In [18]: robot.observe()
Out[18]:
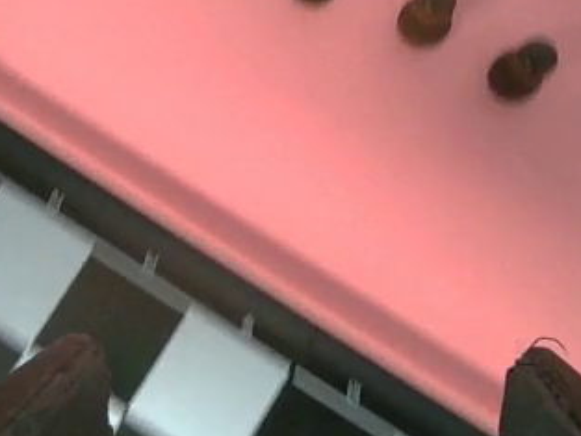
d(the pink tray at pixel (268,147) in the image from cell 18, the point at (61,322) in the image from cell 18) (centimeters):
7.5
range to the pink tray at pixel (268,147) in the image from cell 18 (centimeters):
21.7
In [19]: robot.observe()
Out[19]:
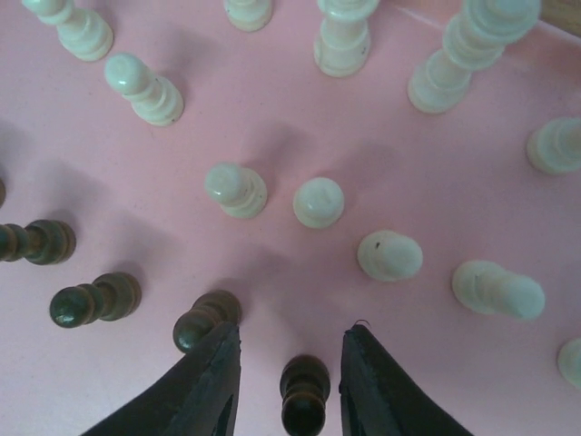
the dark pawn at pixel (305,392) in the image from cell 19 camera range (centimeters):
9.1
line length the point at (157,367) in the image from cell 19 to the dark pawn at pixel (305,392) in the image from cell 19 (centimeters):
5.4
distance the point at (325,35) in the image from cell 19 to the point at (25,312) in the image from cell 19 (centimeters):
13.4
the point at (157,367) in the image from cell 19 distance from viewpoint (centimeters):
11.6
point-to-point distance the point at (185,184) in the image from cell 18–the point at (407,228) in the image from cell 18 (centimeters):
6.7
